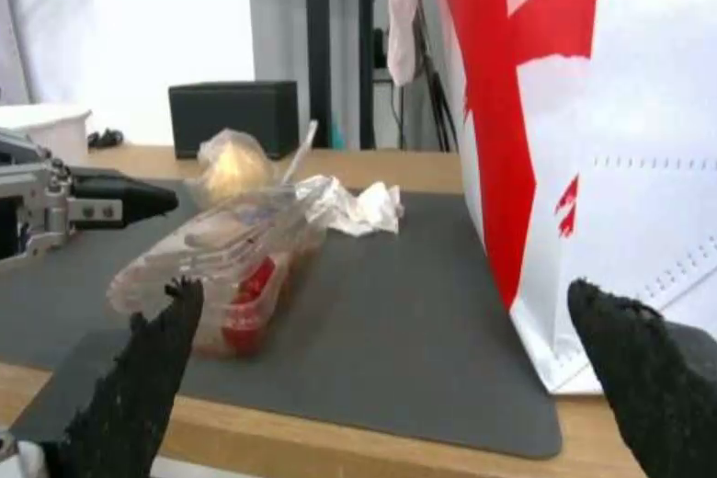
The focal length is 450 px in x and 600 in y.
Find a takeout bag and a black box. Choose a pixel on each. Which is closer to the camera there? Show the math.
Takeout bag: at (621, 91), depth ≈ 20.4 cm
Black box: at (256, 108), depth ≈ 76.3 cm
Compare the depths: 20.4 < 76.3
Answer: takeout bag
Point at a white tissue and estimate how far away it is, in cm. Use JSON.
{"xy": [367, 213], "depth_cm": 46.5}
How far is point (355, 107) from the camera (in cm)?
147.0
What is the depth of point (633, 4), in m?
0.196
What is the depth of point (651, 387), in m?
0.093
